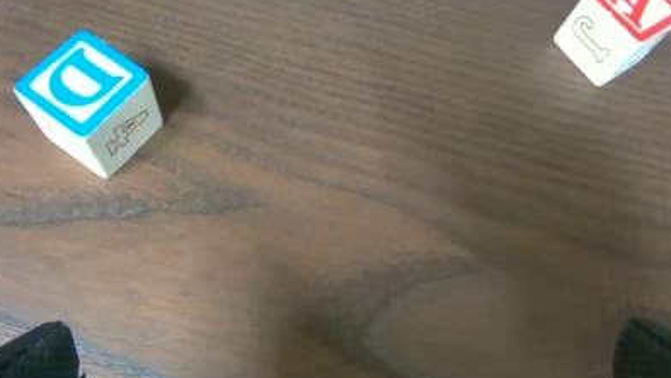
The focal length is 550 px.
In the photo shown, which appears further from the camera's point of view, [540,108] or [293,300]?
[540,108]

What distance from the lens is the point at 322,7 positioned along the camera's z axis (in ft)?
0.74

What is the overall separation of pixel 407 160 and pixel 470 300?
0.05 metres

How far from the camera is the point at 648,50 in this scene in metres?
0.22

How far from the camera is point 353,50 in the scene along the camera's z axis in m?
0.22

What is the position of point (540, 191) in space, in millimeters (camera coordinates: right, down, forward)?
(76, 1, 204)

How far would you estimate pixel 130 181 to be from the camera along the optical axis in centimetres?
18.7

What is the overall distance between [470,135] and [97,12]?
15.2 centimetres

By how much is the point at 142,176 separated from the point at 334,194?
66 millimetres

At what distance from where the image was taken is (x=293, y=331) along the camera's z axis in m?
0.17

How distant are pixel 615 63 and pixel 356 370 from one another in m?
0.15

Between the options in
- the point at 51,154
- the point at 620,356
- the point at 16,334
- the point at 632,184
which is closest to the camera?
the point at 620,356

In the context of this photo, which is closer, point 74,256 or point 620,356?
point 620,356

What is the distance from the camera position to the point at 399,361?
0.17m

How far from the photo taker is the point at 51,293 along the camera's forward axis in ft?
0.56

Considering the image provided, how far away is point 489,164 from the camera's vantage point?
0.21 m

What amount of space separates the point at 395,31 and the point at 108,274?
14.3 cm

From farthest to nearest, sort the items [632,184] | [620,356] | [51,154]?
[632,184], [51,154], [620,356]

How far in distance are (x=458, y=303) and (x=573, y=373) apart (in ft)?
0.14

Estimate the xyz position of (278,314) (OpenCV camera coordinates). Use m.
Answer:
(-0.018, 0.039, 0.176)

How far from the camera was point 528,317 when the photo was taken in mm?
185

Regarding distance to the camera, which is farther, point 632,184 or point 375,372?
point 632,184

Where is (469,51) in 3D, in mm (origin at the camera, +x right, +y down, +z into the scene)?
(56, -57, 226)
